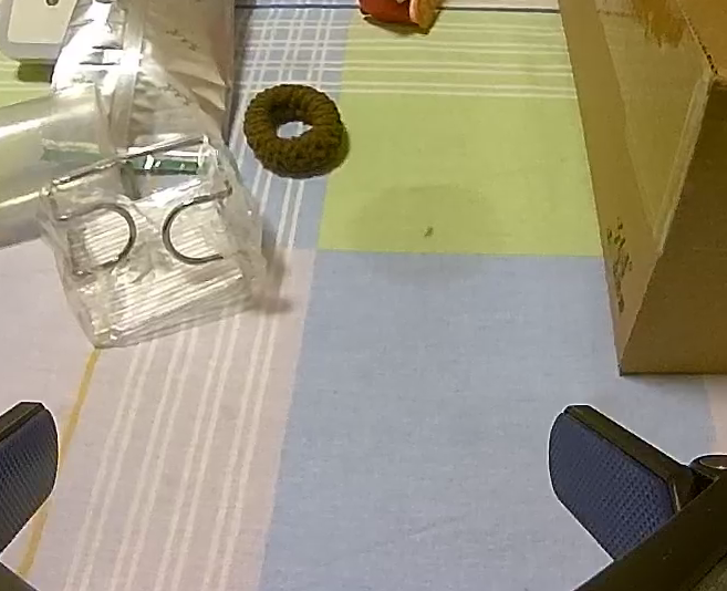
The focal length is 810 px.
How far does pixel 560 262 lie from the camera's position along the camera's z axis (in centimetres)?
31.8

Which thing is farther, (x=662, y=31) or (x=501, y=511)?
(x=501, y=511)

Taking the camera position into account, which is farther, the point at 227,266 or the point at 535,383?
the point at 227,266

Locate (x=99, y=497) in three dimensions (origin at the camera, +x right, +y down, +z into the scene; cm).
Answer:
(-8.7, 6.9, 26.2)

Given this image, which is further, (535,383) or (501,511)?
(535,383)

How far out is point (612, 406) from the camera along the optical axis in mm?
279

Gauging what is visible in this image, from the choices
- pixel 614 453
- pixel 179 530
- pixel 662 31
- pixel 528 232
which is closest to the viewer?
pixel 614 453

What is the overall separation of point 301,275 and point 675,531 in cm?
24.9

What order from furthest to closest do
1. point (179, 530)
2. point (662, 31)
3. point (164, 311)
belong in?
point (164, 311) > point (179, 530) > point (662, 31)

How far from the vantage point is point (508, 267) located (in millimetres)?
318

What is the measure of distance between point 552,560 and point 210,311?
15.4cm

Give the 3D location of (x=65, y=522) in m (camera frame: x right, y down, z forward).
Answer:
(-0.097, 0.077, 0.256)

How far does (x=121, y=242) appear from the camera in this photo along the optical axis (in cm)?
31.3

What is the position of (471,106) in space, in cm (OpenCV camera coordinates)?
(5.1, -8.7, 37.7)

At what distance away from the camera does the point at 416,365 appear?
0.960 feet

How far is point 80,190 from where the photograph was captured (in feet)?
1.052

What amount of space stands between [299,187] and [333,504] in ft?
0.471

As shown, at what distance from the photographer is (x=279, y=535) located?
255 mm

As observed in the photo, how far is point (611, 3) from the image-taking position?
28.4 centimetres

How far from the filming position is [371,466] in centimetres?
26.9

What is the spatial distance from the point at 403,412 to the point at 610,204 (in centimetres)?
11.2

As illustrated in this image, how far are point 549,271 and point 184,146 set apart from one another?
158 mm

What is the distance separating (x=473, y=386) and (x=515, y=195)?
95mm
